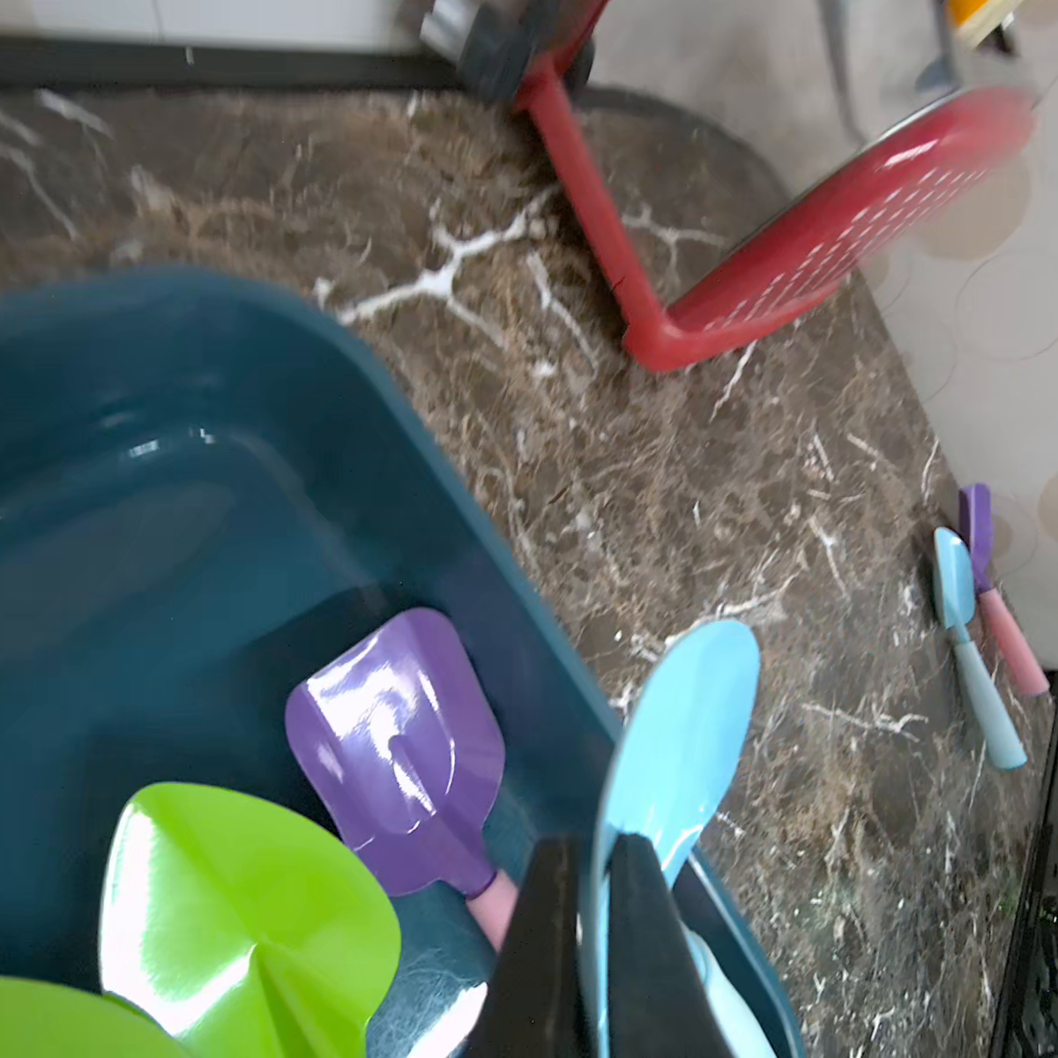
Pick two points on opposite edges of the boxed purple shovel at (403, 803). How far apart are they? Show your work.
Real span ~ 6.5 cm
Edge pixels: (340, 835), (503, 754)
Apparent span = sqrt((503 - 340)**2 + (835 - 754)**2) = 182 px
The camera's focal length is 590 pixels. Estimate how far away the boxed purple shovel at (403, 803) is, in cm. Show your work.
Distance from the camera = focal length * real span / apparent span = 590 * 6.5 / 182 = 21.1 cm
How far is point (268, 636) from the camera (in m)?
0.209
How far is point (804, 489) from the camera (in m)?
0.458
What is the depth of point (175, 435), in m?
0.199
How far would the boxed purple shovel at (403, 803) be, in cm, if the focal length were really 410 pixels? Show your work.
Distance from the camera = focal length * real span / apparent span = 410 * 6.5 / 182 = 14.6 cm
